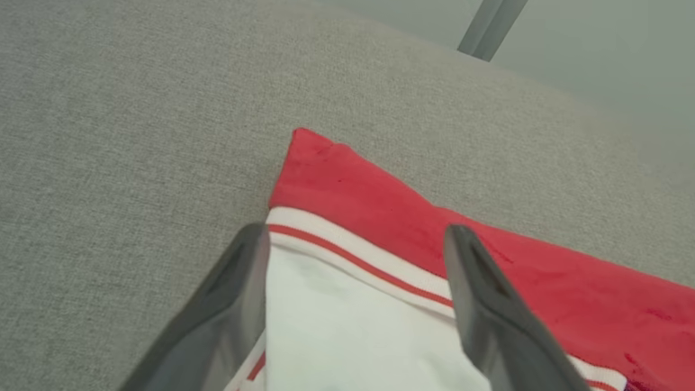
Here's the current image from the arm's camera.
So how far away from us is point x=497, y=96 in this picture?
Around 0.405 meters.
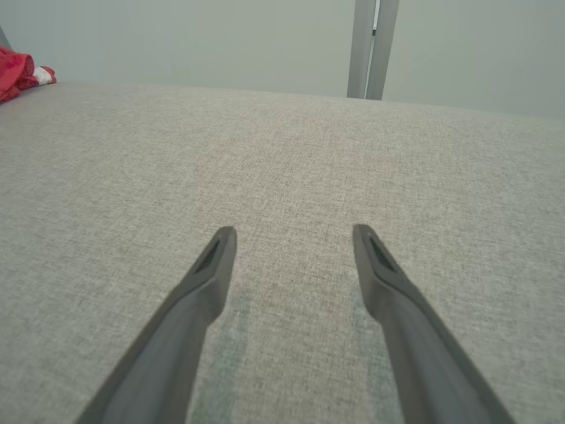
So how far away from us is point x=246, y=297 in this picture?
Around 0.119 meters.
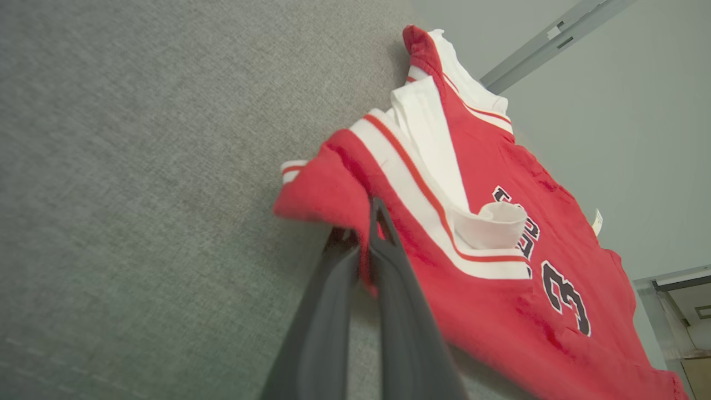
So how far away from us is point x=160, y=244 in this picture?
Around 0.090 meters.
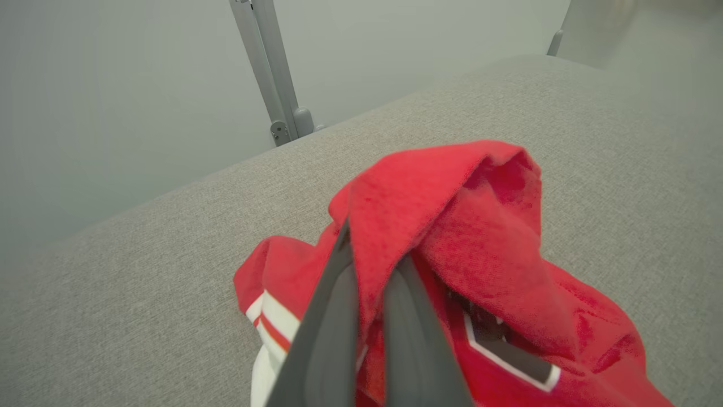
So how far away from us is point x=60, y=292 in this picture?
Around 0.205 meters.
